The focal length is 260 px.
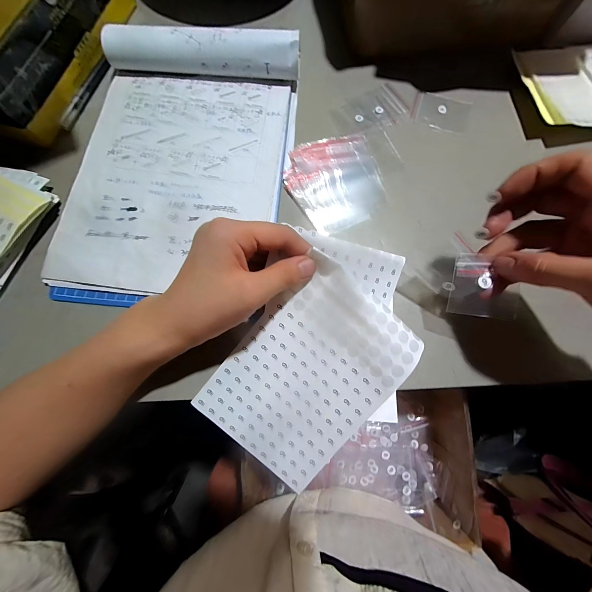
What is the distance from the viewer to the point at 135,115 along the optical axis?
0.966 feet

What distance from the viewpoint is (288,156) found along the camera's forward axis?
0.289 metres

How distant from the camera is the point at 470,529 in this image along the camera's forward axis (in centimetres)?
27.8

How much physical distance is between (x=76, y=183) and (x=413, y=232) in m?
0.359

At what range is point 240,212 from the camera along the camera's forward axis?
0.272 m

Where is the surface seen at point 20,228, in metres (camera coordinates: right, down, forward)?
(-0.261, -0.064, 0.245)

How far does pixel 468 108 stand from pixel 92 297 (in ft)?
1.545

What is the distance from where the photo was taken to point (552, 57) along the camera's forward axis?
318 mm

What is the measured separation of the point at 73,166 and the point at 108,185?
1.91 inches

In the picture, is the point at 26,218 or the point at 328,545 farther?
the point at 26,218

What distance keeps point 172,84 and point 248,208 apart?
0.604 ft

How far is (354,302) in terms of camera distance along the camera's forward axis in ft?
0.691

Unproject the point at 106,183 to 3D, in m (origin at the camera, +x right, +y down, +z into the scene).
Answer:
(-0.201, -0.119, 0.274)

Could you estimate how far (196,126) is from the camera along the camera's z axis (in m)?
0.292

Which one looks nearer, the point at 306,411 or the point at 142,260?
the point at 306,411

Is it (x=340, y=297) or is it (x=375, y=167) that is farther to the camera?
(x=375, y=167)

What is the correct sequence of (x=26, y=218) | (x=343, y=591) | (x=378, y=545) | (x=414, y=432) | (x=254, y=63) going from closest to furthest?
(x=343, y=591)
(x=378, y=545)
(x=26, y=218)
(x=254, y=63)
(x=414, y=432)

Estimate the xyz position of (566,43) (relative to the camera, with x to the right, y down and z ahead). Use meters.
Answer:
(0.340, -0.317, 0.326)

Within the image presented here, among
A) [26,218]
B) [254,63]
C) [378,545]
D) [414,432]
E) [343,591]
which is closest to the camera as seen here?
[343,591]

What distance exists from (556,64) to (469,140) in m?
0.145

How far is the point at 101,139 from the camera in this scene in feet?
0.937

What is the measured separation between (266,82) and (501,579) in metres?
0.502

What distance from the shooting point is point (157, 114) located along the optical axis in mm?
296
